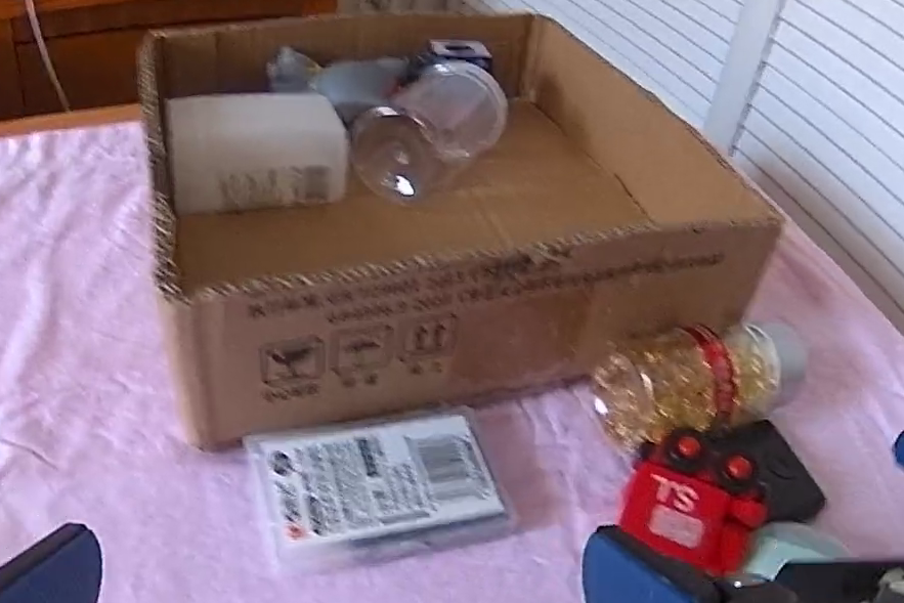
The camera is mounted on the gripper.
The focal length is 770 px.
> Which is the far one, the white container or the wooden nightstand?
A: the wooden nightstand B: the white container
A
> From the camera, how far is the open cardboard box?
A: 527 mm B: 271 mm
B
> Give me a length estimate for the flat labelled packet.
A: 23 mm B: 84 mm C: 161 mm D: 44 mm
B
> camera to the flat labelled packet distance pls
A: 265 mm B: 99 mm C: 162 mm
A
